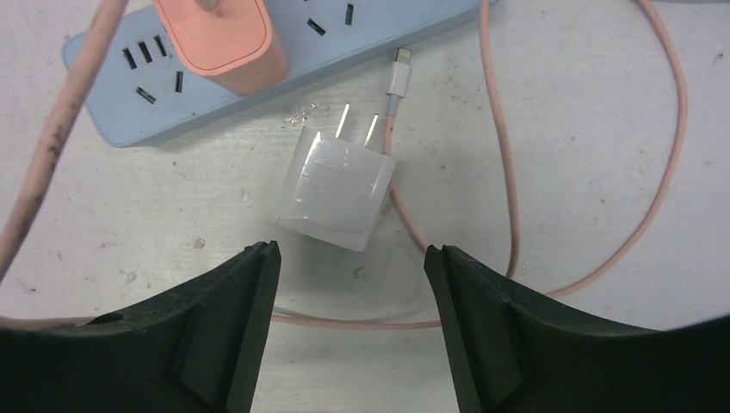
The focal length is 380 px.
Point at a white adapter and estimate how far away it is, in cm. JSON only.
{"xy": [341, 172], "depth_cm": 15.9}
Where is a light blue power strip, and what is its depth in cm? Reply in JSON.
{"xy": [151, 101], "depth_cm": 14.1}
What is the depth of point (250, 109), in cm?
17.1
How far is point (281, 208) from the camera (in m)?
0.162
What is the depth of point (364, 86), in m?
0.173
